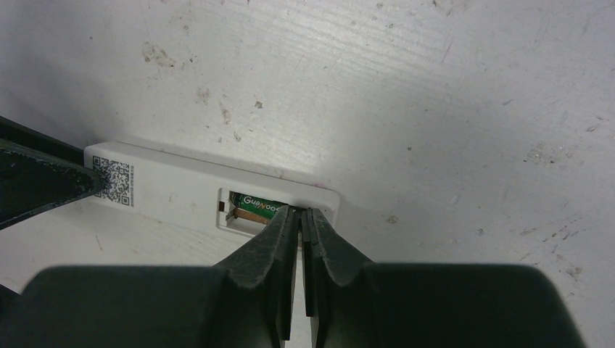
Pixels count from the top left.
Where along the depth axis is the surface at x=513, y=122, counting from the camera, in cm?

Depth: 14.3 centimeters.

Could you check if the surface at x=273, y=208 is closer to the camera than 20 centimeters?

yes

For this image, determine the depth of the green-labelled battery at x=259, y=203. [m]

Estimated at 0.165 meters.

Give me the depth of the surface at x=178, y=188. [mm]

About 169 millimeters from the camera.

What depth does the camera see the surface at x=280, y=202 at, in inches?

It's roughly 6.5 inches from the lens.

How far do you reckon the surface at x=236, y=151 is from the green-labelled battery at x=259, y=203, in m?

About 0.035 meters.

